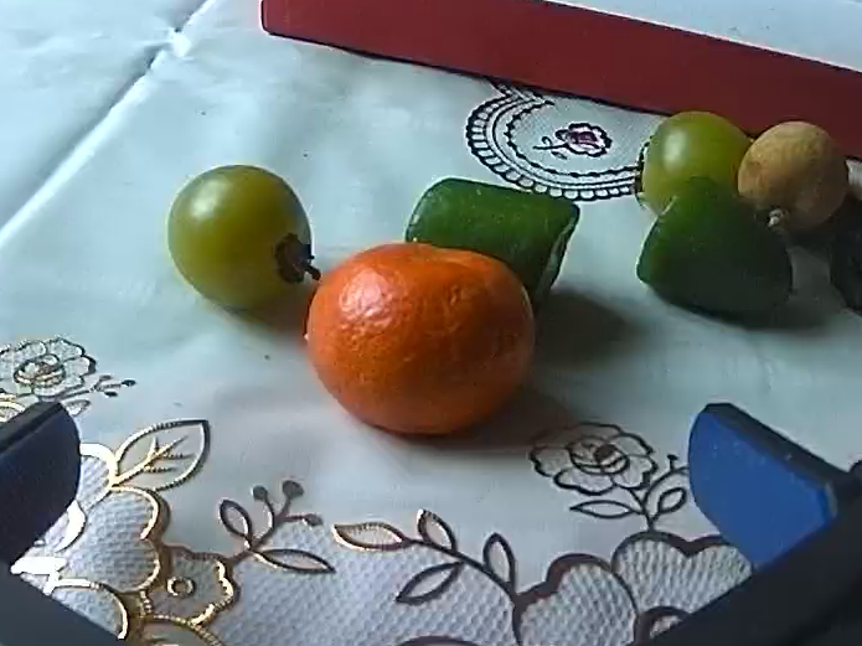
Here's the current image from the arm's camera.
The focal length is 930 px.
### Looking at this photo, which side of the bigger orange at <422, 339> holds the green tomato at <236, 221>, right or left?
Left

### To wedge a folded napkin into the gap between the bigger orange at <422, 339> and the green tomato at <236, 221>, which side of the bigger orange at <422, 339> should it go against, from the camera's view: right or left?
Left

